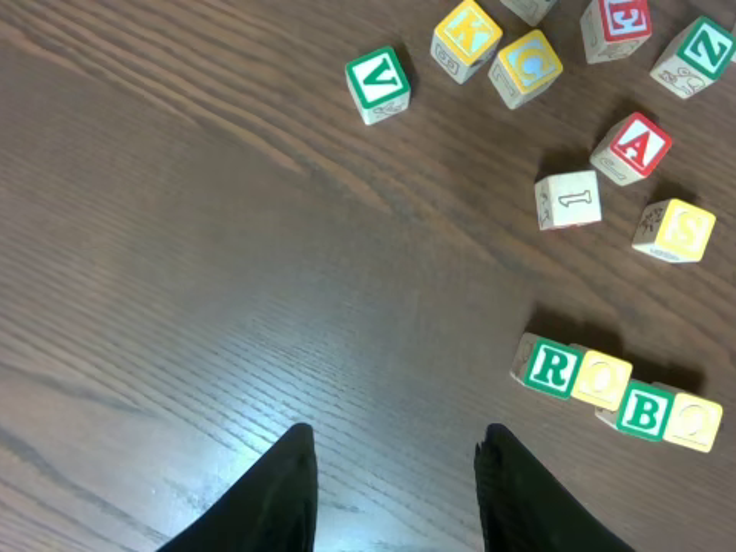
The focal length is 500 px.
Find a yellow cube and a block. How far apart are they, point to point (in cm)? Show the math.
Yellow cube: pixel (676, 224), depth ≈ 29.3 cm
Block: pixel (701, 51), depth ≈ 29.4 cm
Difference in the image plane ≈ 10.5 cm
Depth difference = 29.4 - 29.3 = 0.1 cm
Total distance = √(difference in the image plane² + depth difference²) = √(10.5² + 0.1²) = 10.5 cm
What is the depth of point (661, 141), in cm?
29.4
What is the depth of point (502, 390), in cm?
32.3
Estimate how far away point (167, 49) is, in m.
0.320
